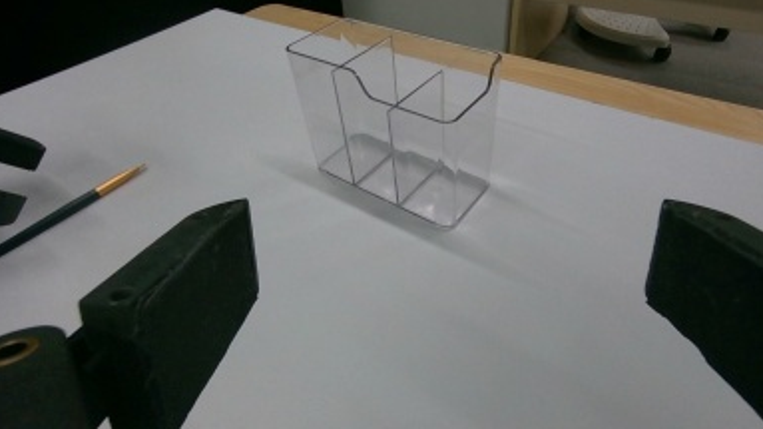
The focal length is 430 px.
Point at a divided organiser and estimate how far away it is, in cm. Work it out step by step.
Pixel: (395, 86)
Edge pixels: (301, 101), (491, 145)
Span in the image = √((491 − 301)² + (145 − 101)²) = 195 px
Real span ≈ 13.2 cm
Depth = focal length × real span / span in the image = 430 × 13.2 / 195 = 29.1 cm
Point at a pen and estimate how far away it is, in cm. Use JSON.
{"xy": [88, 198], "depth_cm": 32.9}
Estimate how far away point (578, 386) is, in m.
0.208
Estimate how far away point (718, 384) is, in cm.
20.5
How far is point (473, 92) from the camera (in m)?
0.276
